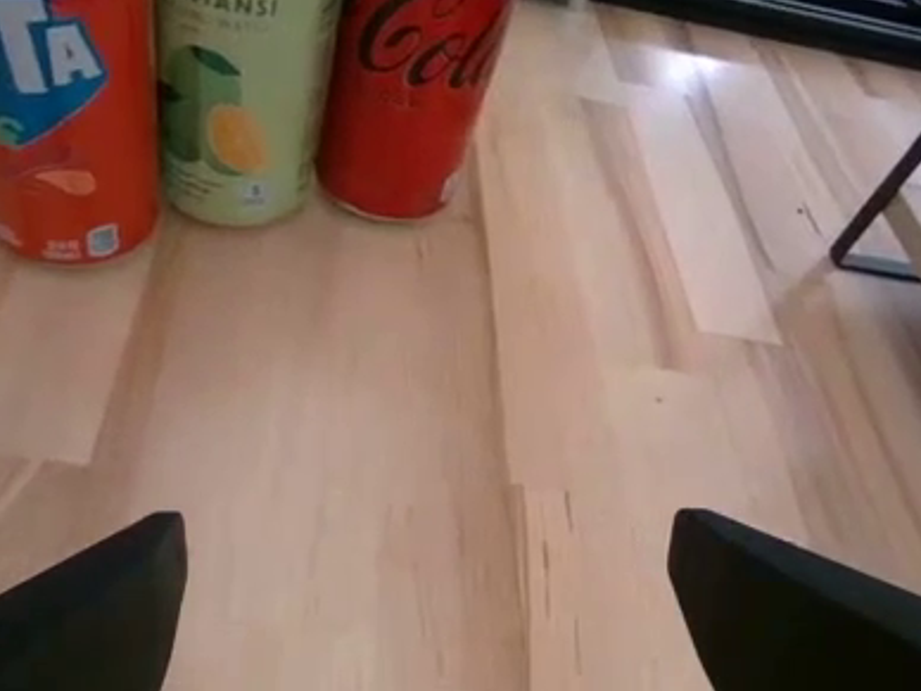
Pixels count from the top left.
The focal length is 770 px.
Placing cropped thumbnails of the Fanta and the red Coca-Cola can at (426, 20) side by side in their original left-to-right order, which would be at the left end, the Fanta or the red Coca-Cola can at (426, 20)?
=> The Fanta.
If you covered the right half of this photo with your hand, would most of the Fanta still be visible?
=> Yes.
Suppose a toss meant for the red Coca-Cola can at (426, 20) hit the green Calamansi can at (245, 22) instead. Did it go wide to the left or right of the target, as seen by the camera?
=> Left.
To slide the green Calamansi can at (245, 22) away from the centre of the photo, which side of it should I push, left or right?
=> Right.
